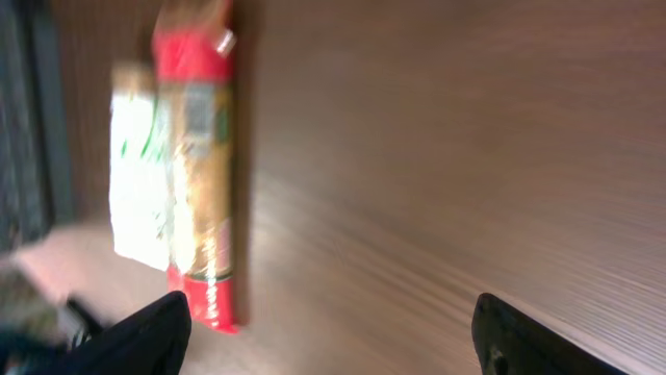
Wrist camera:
Quick one: depth of the white-and-green tube at x=141, y=178 (centimeters)? Roughly is fine. around 35cm
What's the depth of the surface at x=607, y=202 in this frame (centimeters)? Roughly is fine. around 18cm
Which one's further back, the surface at x=578, y=209 or the surface at x=17, y=49? the surface at x=17, y=49
What is the direct line distance between the surface at x=509, y=114 and the white-and-green tube at x=141, y=178 (centimeters)? Roughly is fine. around 34cm
Tell me how far into the scene the surface at x=293, y=348 sits, measured from the camera. Use centimeters. Roughly is fine. around 32cm
Range to the surface at x=26, y=180 (centimeters)? Roughly is fine. around 46cm
Work out how far the surface at x=509, y=114 is from the camera's viewpoint. Use centimeters. Roughly is fine. around 20cm
Please tell me the depth of the surface at x=520, y=245 as seen from the camera. Use centimeters. Roughly is fine. around 20cm
